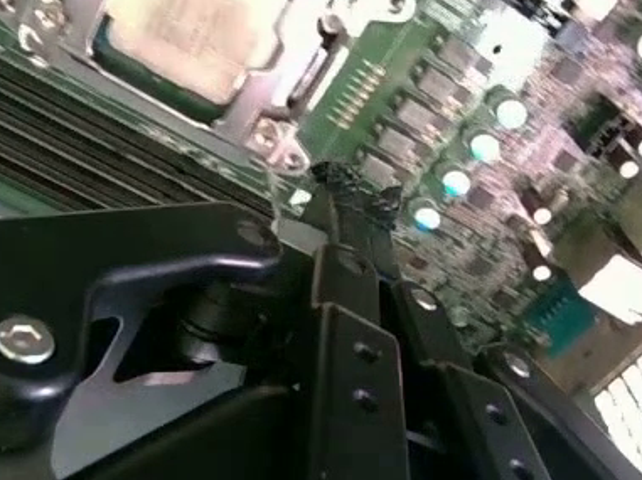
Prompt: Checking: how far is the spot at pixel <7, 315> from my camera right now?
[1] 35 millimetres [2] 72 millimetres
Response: [2]

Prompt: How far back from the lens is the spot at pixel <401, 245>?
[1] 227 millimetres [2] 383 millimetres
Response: [1]

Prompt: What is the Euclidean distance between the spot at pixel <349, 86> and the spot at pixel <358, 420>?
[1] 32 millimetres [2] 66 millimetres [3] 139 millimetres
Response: [3]

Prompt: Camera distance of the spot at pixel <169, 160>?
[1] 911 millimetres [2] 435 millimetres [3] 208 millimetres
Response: [3]

